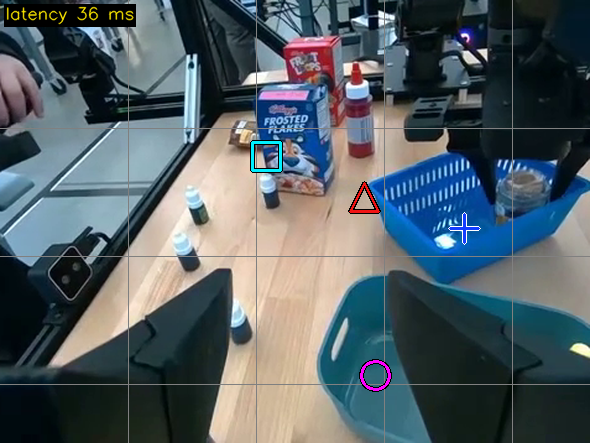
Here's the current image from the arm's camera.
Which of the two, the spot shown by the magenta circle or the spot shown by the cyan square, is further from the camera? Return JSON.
{"estimate": "spot shown by the cyan square"}

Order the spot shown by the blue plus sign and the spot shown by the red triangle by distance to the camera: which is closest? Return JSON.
{"estimate": "spot shown by the blue plus sign"}

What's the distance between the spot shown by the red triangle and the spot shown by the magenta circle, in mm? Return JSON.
{"estimate_mm": 223}

